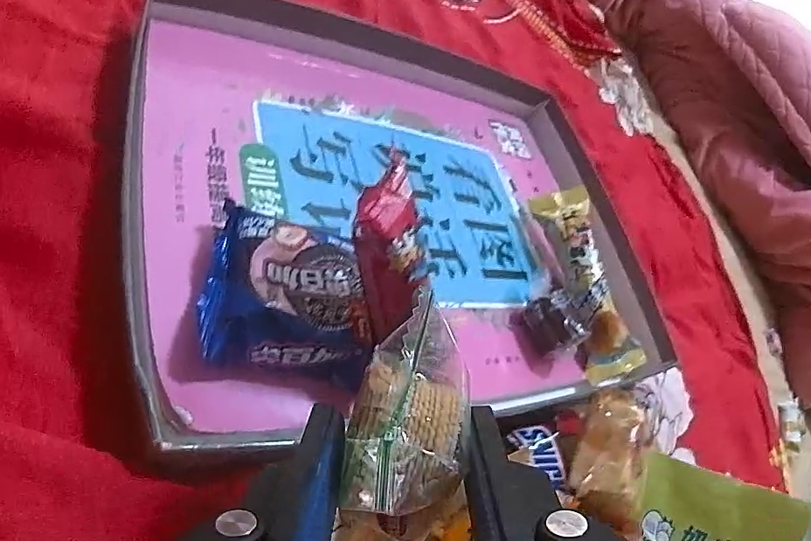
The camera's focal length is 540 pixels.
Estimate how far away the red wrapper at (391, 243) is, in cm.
16.3
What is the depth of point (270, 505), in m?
0.083
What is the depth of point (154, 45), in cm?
22.5
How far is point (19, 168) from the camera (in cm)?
15.7
